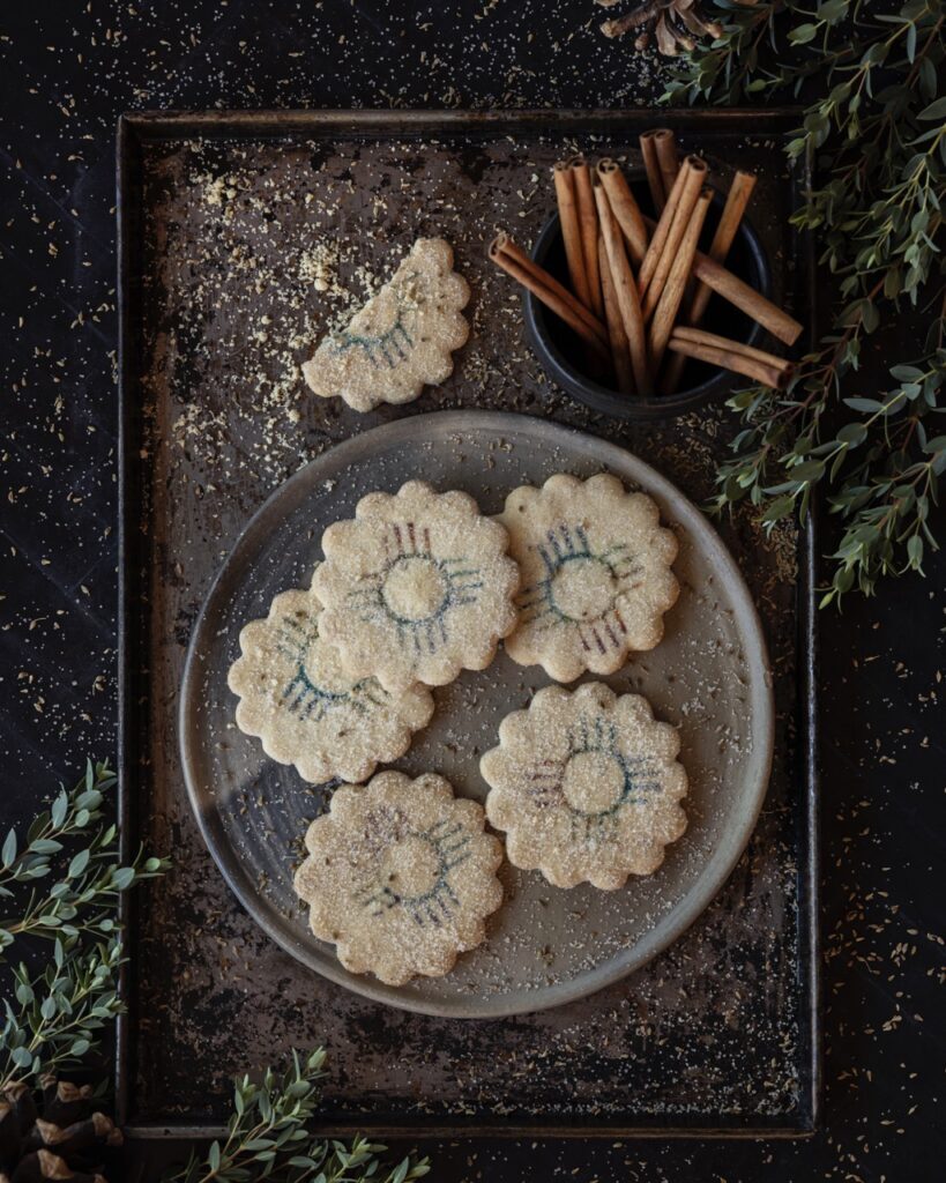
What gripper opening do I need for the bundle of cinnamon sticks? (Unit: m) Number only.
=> 0.102
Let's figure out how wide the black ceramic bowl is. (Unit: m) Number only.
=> 0.080
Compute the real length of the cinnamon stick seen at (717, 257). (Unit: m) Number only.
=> 0.076
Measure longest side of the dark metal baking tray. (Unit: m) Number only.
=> 0.363
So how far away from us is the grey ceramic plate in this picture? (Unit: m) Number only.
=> 0.572
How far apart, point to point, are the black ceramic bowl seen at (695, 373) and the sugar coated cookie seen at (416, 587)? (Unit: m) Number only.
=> 0.120
